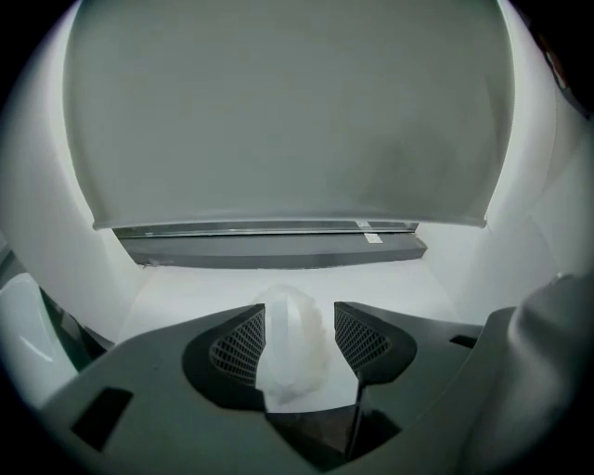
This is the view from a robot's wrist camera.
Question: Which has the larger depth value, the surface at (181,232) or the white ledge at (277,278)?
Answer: The surface at (181,232)

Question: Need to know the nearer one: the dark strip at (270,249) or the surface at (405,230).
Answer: The dark strip at (270,249)

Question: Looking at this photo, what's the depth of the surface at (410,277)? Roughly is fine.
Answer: 30 cm

